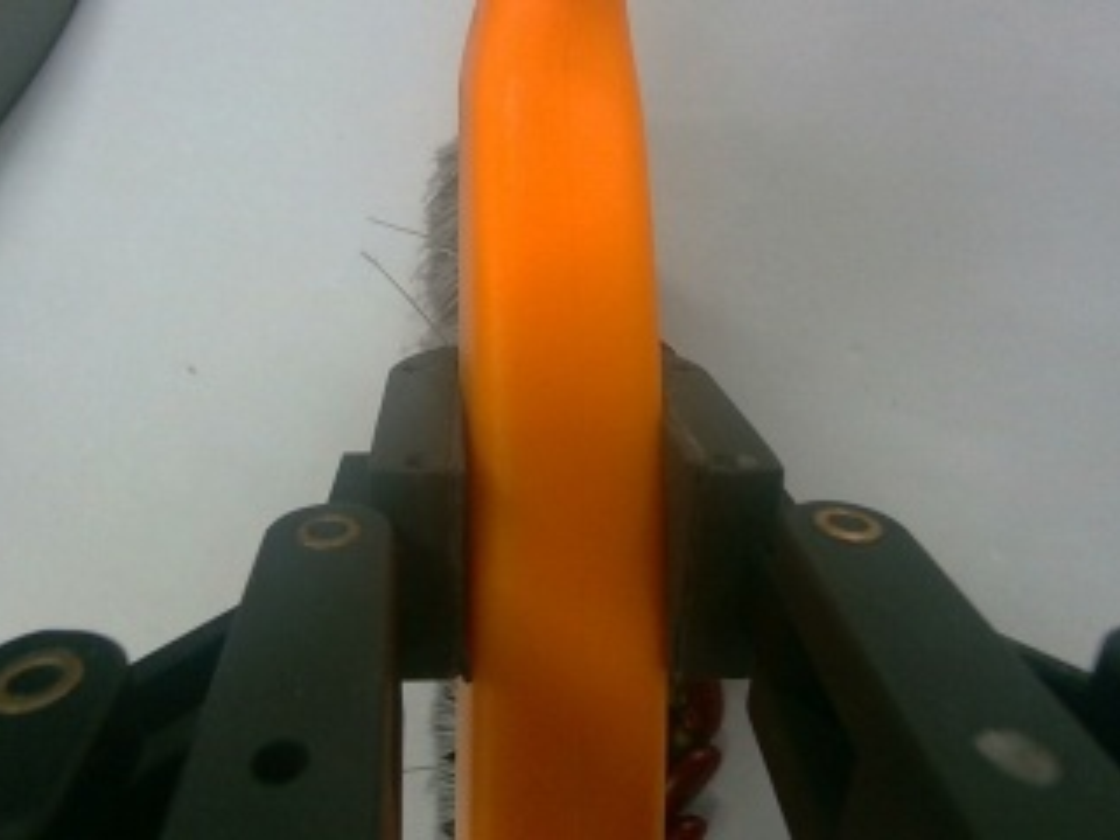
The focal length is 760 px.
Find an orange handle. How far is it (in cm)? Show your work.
Pixel: (561, 348)
Opposite edges: (465, 419), (661, 420)
Size in pixels = √((661 − 465)² + (420 − 419)²) = 196 px
Physical size ≈ 2.1 cm
Distance from the camera = focal length × physical size ÷ size in pixels = 760 × 2.1 ÷ 196 = 8.1 cm
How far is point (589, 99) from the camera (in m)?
0.08
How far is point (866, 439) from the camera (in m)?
0.12
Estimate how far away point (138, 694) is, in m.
0.06
